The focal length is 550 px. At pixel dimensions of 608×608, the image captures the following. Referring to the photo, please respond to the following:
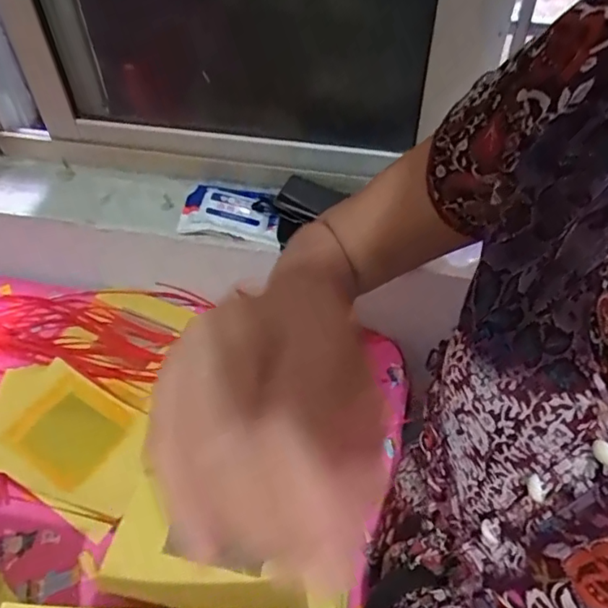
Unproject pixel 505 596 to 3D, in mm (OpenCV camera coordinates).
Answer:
(105, 153, 285)

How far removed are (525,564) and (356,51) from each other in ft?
4.08

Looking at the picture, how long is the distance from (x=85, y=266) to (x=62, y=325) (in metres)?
0.11

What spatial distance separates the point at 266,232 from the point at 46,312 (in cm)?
38.6

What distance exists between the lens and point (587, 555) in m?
0.23

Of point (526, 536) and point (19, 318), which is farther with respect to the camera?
point (19, 318)

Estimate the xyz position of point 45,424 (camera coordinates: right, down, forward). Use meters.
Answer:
(-0.346, 0.161, 0.731)

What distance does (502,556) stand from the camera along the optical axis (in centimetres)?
28.6

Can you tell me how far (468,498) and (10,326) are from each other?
768mm

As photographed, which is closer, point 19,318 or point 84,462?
point 84,462

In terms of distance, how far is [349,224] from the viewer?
0.38 metres

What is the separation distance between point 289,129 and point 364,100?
0.841 feet

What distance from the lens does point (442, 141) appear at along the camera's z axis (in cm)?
33.1

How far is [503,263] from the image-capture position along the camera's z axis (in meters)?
0.28

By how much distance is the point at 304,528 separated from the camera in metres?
0.14

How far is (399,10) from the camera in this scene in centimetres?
122.8

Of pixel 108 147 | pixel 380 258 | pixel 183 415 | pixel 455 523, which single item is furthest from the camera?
pixel 108 147

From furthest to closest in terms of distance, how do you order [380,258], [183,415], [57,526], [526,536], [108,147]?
[108,147], [57,526], [380,258], [526,536], [183,415]

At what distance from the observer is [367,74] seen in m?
1.34

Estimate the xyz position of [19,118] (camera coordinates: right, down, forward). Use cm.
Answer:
(-60.2, -39.3, 116.0)

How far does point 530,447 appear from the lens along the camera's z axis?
0.26 m

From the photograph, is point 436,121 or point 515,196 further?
point 436,121

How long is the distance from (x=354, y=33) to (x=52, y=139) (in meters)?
0.73
